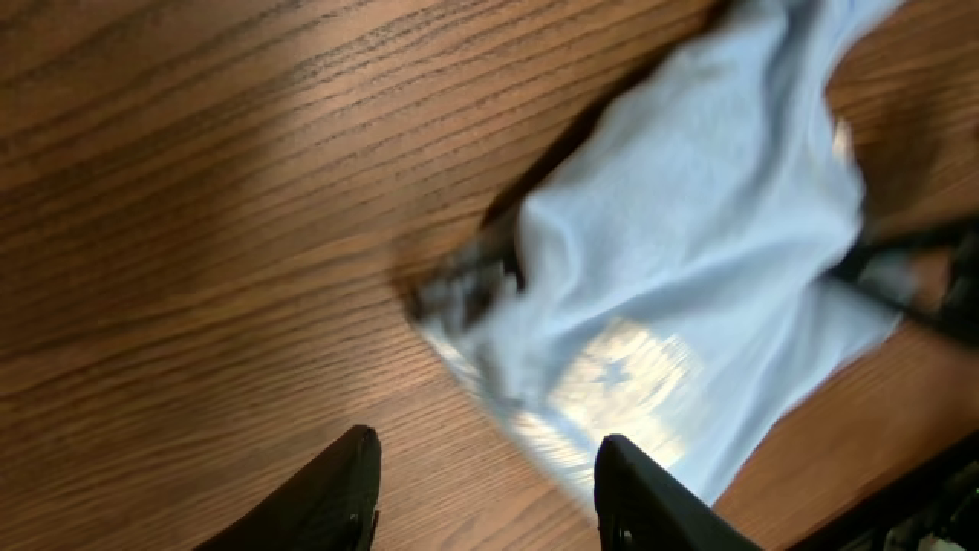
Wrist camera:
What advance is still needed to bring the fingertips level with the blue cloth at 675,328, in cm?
Around 14.5cm
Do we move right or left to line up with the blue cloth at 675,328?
Right
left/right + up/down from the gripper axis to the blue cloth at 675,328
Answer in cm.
Right: 9.4cm, then down: 6.3cm
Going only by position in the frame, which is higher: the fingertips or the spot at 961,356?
The spot at 961,356
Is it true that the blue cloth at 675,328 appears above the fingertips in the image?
Yes
